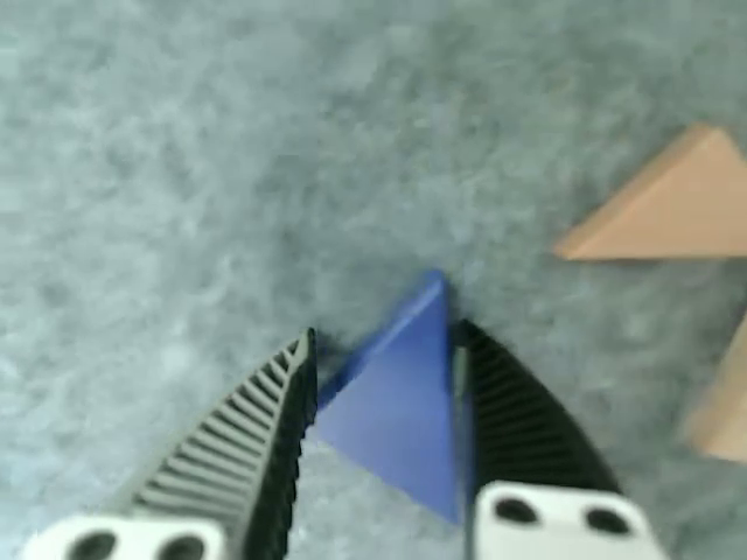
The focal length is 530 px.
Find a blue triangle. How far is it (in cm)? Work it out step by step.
Pixel: (385, 414)
Endpoints: (320, 402), (450, 396)
Size in the image = sqrt((450 - 320)^2 + (402 - 396)^2) = 130 px
True size ≈ 2.9 cm
Depth = focal length * true size / size in the image = 530 * 2.9 / 130 = 11.8 cm
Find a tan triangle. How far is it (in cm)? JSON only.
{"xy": [683, 207], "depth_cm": 9.9}
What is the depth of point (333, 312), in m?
0.12
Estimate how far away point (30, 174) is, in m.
0.11
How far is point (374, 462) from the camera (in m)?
0.12
